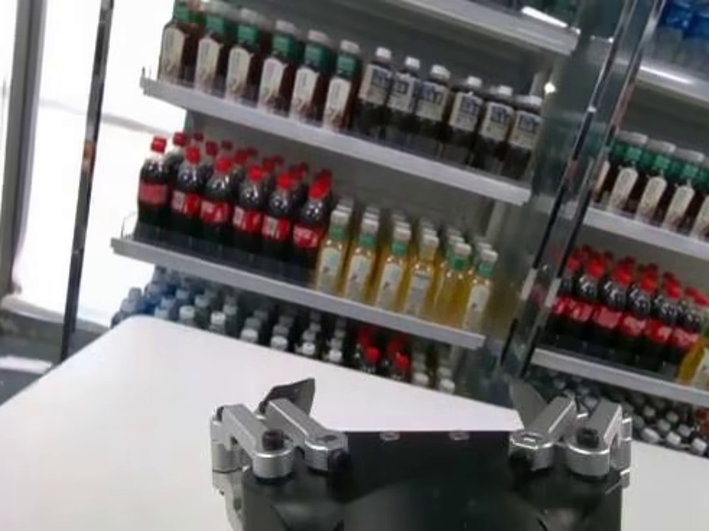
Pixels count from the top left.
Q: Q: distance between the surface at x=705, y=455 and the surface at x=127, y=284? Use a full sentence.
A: The 3D distance between the surface at x=705, y=455 and the surface at x=127, y=284 comes to 1.84 m.
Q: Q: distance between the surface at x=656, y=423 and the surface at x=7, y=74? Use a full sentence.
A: The 3D distance between the surface at x=656, y=423 and the surface at x=7, y=74 comes to 2.27 m.
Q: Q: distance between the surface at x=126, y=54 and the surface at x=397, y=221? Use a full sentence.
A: The 3D distance between the surface at x=126, y=54 and the surface at x=397, y=221 comes to 1.07 m.
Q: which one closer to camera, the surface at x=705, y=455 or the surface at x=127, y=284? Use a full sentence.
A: Comparing the surface at x=705, y=455 with the surface at x=127, y=284, the nearer to the camera is the surface at x=705, y=455.
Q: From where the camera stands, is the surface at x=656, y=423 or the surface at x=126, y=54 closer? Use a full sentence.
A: From the camera's viewpoint, the closer of the surface at x=656, y=423 and the surface at x=126, y=54 is the surface at x=656, y=423.
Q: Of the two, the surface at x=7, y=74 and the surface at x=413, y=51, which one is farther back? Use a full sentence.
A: Comparing the surface at x=7, y=74 with the surface at x=413, y=51, the object at greater depth is the surface at x=7, y=74.
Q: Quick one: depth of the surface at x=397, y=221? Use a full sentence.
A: Looking through the camera, the surface at x=397, y=221 is about 1.18 m away.
